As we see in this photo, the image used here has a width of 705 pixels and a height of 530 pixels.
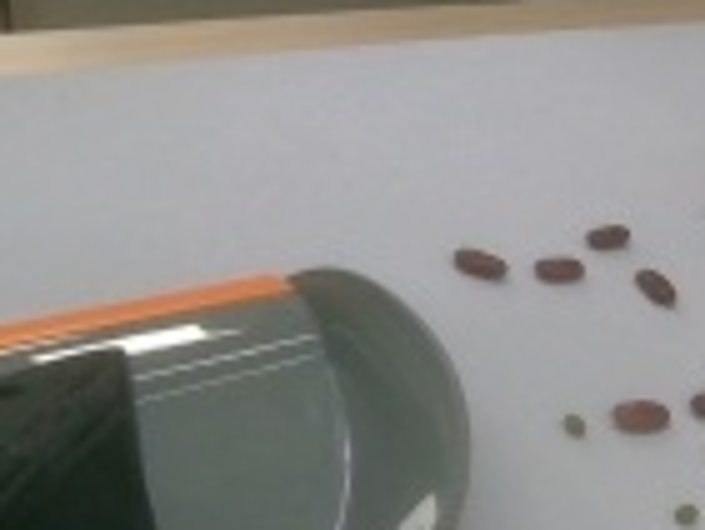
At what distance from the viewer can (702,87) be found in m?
0.47

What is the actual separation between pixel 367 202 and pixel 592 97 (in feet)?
0.47

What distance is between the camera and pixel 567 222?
345 mm

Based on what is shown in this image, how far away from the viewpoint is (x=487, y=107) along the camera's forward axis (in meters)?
0.43

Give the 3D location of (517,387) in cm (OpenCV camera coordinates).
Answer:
(4.1, 3.1, 26.6)

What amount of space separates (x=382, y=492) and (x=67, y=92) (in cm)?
22.9

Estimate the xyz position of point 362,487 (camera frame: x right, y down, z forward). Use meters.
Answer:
(0.003, 0.047, 0.231)

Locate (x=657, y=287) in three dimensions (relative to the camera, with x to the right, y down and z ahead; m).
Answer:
(0.089, 0.007, 0.308)

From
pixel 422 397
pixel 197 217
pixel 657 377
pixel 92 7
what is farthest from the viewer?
pixel 92 7

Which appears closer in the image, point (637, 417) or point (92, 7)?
point (637, 417)

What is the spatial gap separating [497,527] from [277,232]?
132 mm

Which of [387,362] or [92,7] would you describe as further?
[92,7]

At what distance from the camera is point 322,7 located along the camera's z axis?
173.8cm

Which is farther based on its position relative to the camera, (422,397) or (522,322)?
(522,322)

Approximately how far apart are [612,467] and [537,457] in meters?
0.02

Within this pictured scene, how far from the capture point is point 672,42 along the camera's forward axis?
521 mm

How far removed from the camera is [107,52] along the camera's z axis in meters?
0.50

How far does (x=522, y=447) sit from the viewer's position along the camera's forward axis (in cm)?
24.6

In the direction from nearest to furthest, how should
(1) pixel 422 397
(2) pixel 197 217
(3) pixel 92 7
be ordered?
(1) pixel 422 397, (2) pixel 197 217, (3) pixel 92 7

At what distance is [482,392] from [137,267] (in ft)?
0.34

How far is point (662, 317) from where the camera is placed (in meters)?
0.30

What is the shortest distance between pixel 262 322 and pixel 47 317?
5.3 centimetres

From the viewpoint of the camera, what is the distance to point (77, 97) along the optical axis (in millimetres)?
402
